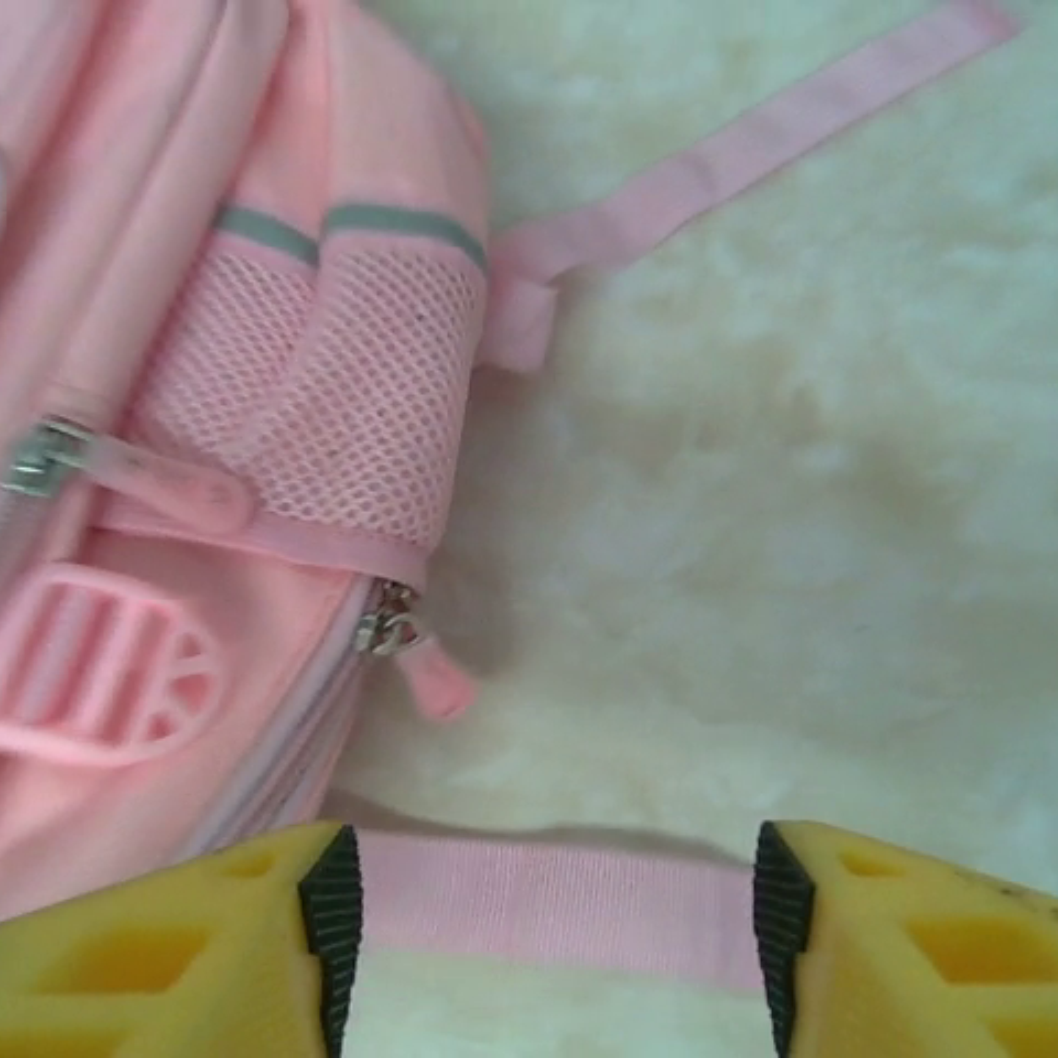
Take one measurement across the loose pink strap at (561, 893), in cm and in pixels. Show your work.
Actual span ≈ 2.8 cm
Edge pixels: (553, 963), (567, 843)
Span in the image = √((567 − 553)² + (963 − 843)²) = 121 px
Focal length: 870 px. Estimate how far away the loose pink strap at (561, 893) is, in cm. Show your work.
Distance from the camera = focal length × actual span / span in the image = 870 × 2.8 / 121 = 20.1 cm
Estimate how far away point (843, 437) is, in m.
0.260
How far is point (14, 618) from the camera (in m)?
0.154
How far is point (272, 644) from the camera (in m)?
0.168
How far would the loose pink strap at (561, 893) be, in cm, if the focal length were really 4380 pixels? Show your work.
Distance from the camera = focal length × actual span / span in the image = 4380 × 2.8 / 121 = 101.4 cm
